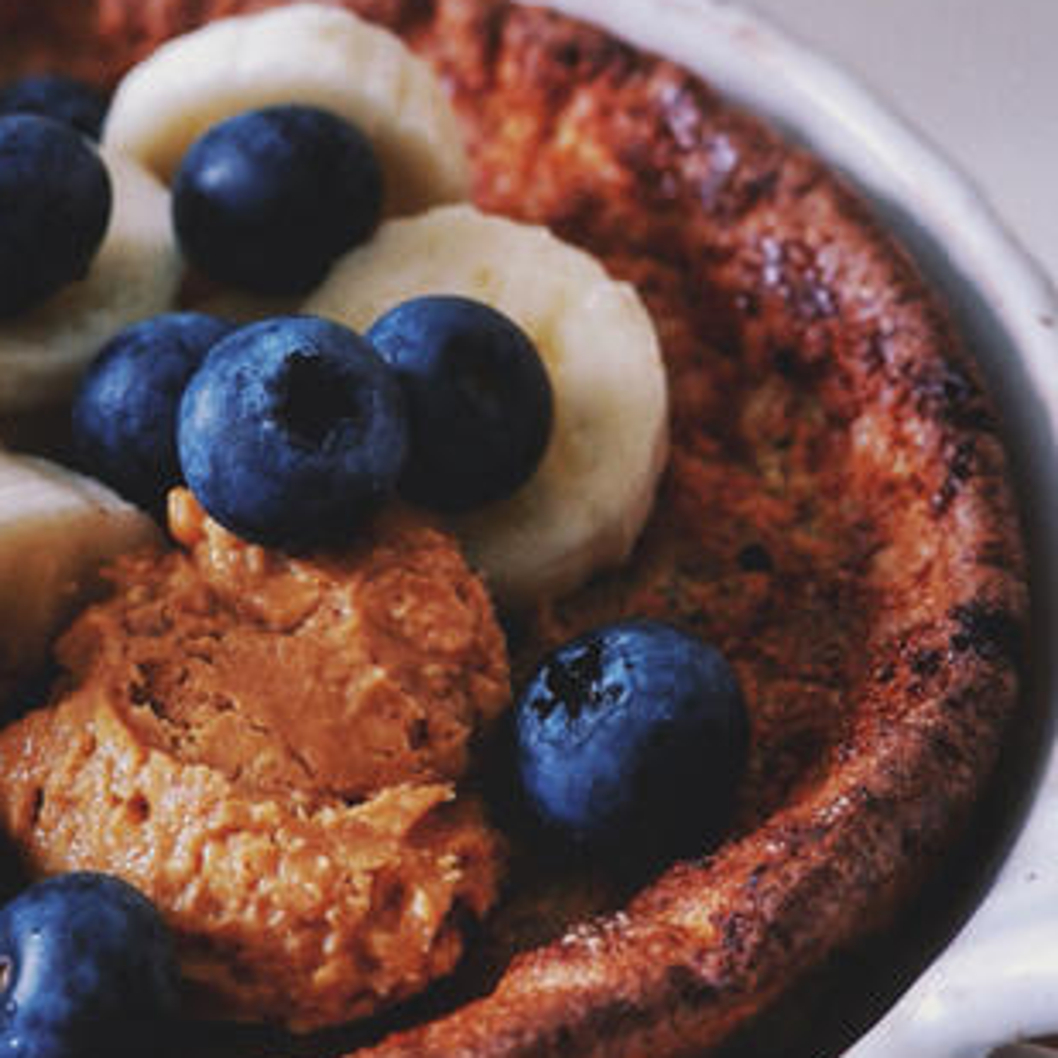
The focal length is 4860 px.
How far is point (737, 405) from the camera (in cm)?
39.6
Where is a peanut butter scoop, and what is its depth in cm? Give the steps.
Location: (268, 758)
Opposite edges: (70, 628), (487, 902)
Apparent size = sqrt((487 - 70)^2 + (902 - 628)^2) = 499 px
Physical size: about 3.6 cm
Depth = focal length * physical size / apparent size = 4860 * 3.6 / 499 = 35.1 cm
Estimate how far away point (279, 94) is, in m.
0.395
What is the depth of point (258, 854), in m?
0.344
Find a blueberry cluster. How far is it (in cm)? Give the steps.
Location: (316, 416)
Opposite edges: (73, 426), (549, 405)
Apparent size = sqrt((549 - 73)^2 + (426 - 405)^2) = 476 px
Physical size: about 3.6 cm
Depth = focal length * physical size / apparent size = 4860 * 3.6 / 476 = 36.8 cm
